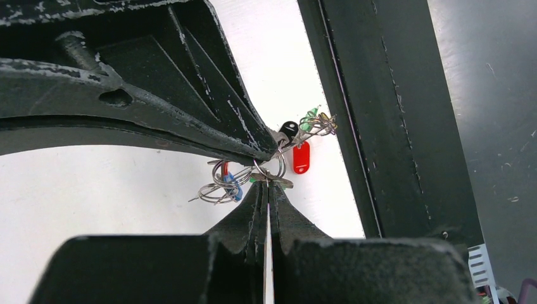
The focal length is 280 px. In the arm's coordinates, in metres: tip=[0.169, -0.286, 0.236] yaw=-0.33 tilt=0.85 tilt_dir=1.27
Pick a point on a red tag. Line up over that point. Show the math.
Red tag: at (302, 157)
Spot straight below the gripper: (277, 164)
Gap right in the picture ≈ 0.033 m
Gap up in the picture ≈ 0.009 m
Picture right, in the arm's axes = (cos(yaw), sin(yaw)) = (cos(-0.33), sin(-0.33)) = (0.946, -0.324)
Picture up, in the arm's axes = (-sin(yaw), cos(yaw)) = (0.324, 0.946)
Move = gap right × picture right + gap up × picture up = 0.033 × (0.946, -0.324) + 0.009 × (0.324, 0.946) = (0.034, -0.002) m
Goal = tip + move = (0.169, -0.286) + (0.034, -0.002) = (0.203, -0.288) m
Distance to move = √(0.034² + (-0.002)²) = 0.034 m
Lined up already (within 0.02 m)? 0.034 ≥ 0.02, so no
